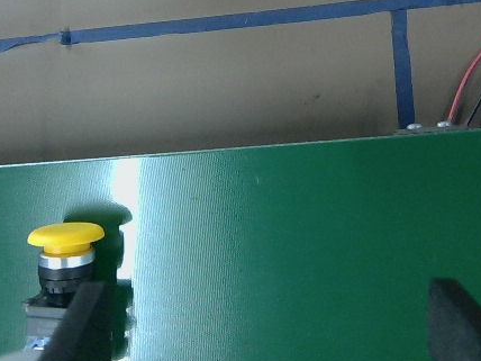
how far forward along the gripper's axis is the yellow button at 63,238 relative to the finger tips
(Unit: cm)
~12.2cm.
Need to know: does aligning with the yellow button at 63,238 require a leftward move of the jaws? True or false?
True.
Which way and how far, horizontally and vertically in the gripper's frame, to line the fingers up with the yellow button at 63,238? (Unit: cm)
10.1cm left, then 2.9cm down.
